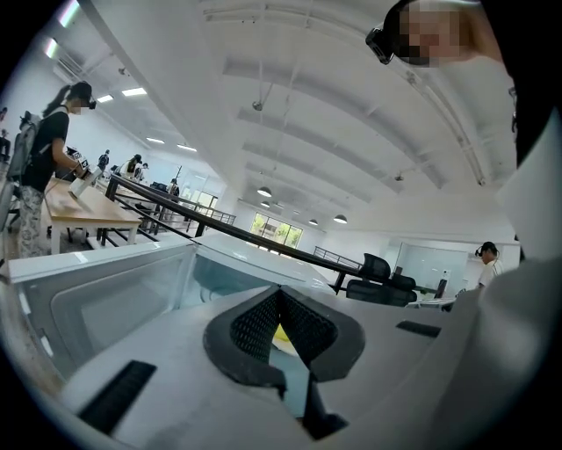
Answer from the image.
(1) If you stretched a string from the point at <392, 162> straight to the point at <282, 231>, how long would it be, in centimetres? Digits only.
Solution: 512.5
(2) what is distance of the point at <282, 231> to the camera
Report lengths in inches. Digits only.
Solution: 253.1
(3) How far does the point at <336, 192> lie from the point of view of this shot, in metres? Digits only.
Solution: 5.330
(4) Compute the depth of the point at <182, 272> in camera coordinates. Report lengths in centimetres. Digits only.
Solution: 28.6
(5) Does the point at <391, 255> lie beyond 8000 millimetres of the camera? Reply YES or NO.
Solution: NO
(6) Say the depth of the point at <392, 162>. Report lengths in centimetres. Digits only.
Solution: 271.5
